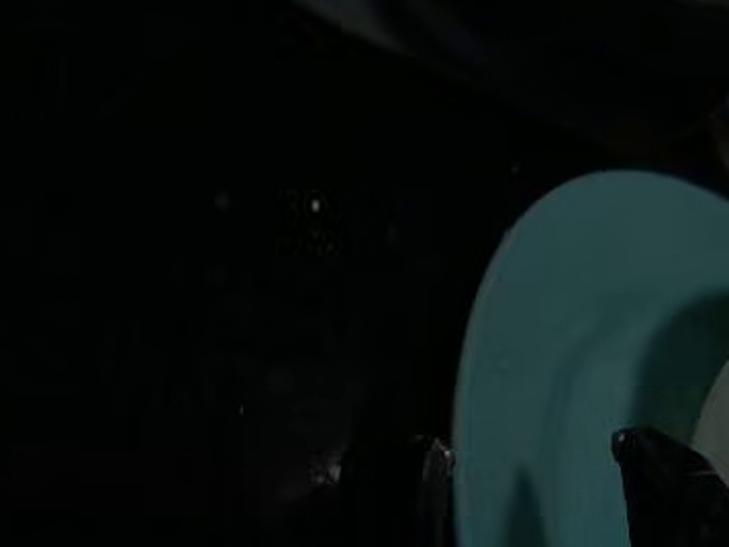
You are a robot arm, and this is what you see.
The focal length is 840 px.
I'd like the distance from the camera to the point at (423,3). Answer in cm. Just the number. 22.7
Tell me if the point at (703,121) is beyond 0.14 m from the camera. yes
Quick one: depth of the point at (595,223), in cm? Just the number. 18.6
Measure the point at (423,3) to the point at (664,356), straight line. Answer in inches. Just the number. 4.4
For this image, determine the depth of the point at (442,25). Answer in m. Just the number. 0.229
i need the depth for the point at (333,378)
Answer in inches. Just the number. 6.3
